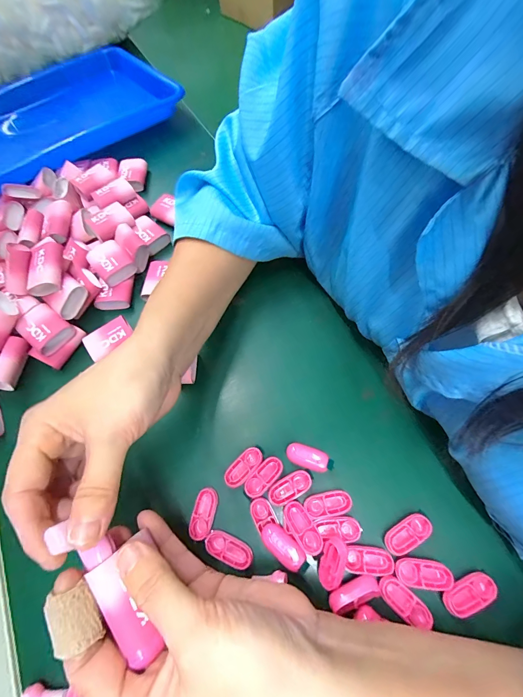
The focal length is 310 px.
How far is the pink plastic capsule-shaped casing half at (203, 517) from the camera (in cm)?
22.4
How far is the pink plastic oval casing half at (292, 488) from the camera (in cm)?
23.1
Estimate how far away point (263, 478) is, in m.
0.23
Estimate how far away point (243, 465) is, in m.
0.23
